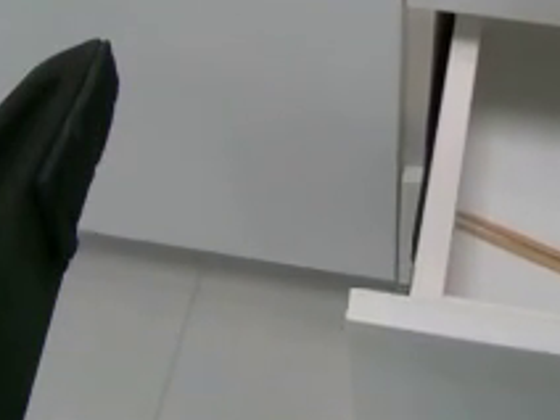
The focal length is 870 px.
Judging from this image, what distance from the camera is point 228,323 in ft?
3.130

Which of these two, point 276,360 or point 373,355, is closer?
point 373,355

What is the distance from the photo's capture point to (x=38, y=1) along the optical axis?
58.4 cm

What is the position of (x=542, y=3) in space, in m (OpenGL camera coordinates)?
(0.151, 0.118, -0.473)

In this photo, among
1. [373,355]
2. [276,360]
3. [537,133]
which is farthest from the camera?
[276,360]

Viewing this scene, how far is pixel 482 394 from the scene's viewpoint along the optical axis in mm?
474

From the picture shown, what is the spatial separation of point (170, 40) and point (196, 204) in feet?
0.715

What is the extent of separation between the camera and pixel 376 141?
2.086 ft

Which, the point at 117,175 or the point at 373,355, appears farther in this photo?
the point at 117,175

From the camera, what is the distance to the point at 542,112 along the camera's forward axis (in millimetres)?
660

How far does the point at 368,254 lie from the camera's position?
2.607 ft

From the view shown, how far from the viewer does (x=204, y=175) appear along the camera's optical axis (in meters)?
0.733

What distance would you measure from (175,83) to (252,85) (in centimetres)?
5.9

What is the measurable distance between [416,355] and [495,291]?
17.5cm

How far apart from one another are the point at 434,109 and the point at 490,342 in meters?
0.257

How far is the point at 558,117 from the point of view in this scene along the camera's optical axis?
656mm

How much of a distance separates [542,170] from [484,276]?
0.100 m

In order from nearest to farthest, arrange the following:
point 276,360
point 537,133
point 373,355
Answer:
point 373,355
point 537,133
point 276,360

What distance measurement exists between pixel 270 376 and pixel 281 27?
1.553 feet

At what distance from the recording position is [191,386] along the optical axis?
3.050ft

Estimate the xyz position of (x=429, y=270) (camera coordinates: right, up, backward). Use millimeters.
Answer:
(83, -33, -480)

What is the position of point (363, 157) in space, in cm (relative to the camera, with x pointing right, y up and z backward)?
(6.4, 4.1, -65.7)
